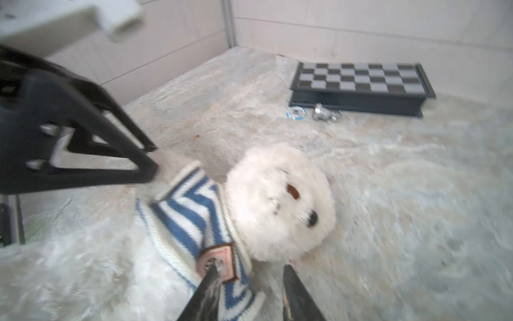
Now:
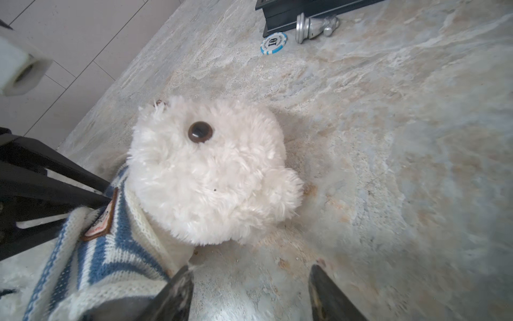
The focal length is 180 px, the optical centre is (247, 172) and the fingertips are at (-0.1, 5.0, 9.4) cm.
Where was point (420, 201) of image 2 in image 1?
[382, 232]
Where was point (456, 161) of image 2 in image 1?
[400, 214]
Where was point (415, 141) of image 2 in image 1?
[381, 198]
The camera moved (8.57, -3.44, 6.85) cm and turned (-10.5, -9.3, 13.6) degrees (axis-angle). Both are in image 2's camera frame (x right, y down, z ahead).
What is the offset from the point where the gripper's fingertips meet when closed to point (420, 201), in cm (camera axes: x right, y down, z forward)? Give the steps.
Match in image 1: (382, 232)
Lens distortion: small, but non-square pixels can throw off triangulation
Depth ≈ 13.0 cm
Right of the camera ≈ 12.5 cm
Down from the camera ≈ 1.9 cm
Offset = (right, down, depth) - fingertips = (12.5, 1.9, 13.0) - (-0.1, 5.0, 9.4) = (12.6, -3.1, 3.6) cm
Would closing now pinch that exact spot? no
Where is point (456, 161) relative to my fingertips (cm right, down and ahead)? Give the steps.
Match in image 1: (400, 214)
Lens distortion: small, but non-square pixels can throw off triangulation
Depth ≈ 13.1 cm
Right of the camera = (x - centre x) * depth / focal length = (456 - 247) * 13.1 / 180 = 15.2 cm
Down from the camera = (y - centre y) * depth / focal length = (161 - 172) * 13.1 / 180 = -0.8 cm
Offset = (right, down, depth) - fingertips = (15.2, -0.8, 13.1) - (-0.1, 5.0, 9.4) = (15.3, -5.8, 3.7) cm
Would closing now pinch that exact spot? no
